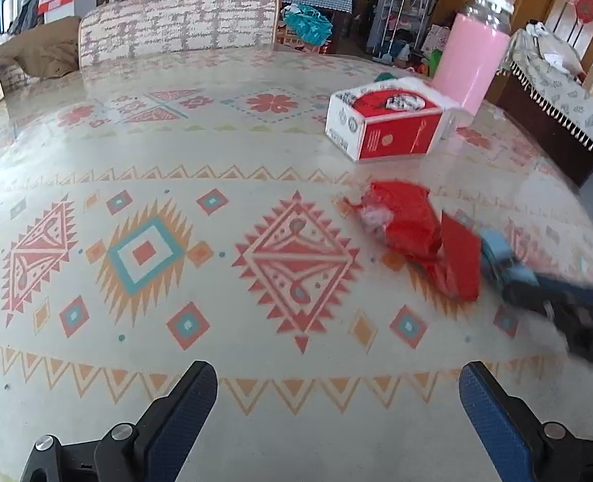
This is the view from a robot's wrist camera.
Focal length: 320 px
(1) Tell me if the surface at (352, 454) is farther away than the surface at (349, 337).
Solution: No
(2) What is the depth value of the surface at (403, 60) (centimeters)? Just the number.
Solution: 309.1
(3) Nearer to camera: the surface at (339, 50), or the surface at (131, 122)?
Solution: surface at (131, 122)
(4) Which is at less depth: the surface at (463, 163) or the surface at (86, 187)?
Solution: surface at (86, 187)
